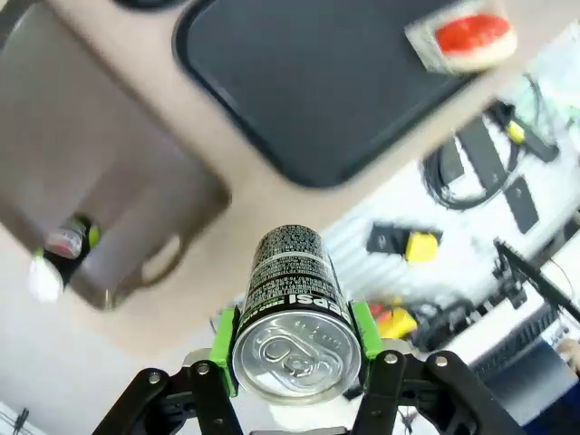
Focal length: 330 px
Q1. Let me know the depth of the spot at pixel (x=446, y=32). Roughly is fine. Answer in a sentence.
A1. It's about 256 mm away.

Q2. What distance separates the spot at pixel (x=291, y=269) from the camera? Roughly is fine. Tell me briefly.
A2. About 140 mm from the camera.

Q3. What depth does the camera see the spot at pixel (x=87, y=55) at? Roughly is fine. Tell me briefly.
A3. Approximately 278 mm.

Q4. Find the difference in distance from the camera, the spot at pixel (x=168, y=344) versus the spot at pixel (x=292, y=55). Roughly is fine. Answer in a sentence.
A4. I'd say 172 mm.

